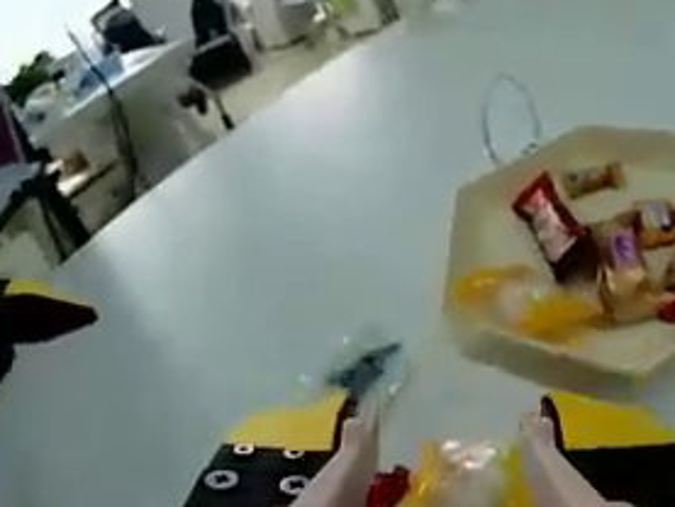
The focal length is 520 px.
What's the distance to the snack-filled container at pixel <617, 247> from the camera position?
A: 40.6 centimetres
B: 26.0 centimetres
B

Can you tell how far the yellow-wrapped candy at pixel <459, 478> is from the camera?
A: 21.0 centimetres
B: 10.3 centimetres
A

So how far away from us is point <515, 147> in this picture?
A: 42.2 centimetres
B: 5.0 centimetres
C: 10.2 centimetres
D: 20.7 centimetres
A

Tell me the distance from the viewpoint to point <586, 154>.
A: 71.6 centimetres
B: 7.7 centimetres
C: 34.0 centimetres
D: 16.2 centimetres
C

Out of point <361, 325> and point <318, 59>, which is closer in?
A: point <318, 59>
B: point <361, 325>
B

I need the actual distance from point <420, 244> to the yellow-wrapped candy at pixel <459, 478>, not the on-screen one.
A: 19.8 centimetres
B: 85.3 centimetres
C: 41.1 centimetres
A

